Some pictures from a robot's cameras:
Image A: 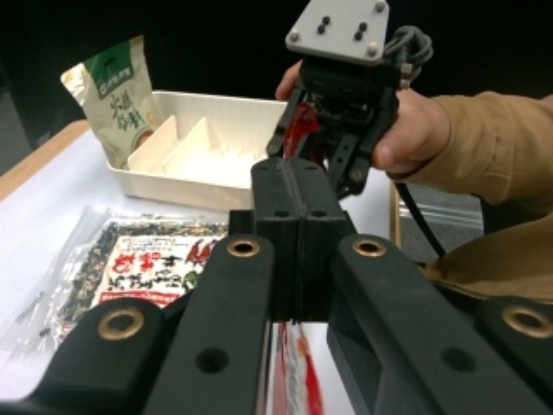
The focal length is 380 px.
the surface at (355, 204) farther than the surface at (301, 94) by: 220mm
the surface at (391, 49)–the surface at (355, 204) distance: 255mm
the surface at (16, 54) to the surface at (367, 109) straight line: 1450mm
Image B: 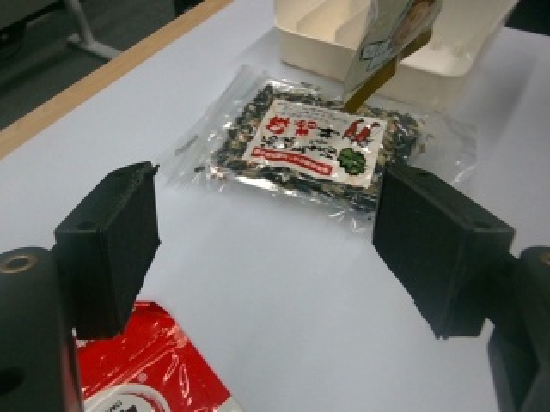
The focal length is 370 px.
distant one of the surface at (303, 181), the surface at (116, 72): the surface at (116, 72)
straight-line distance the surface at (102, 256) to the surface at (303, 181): 271mm
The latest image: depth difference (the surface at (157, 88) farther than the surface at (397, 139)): 80mm
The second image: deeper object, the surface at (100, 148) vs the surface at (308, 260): the surface at (100, 148)
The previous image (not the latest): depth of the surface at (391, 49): 250mm
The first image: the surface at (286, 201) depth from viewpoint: 94mm
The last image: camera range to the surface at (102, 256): 71mm
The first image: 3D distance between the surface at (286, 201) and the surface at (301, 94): 187mm
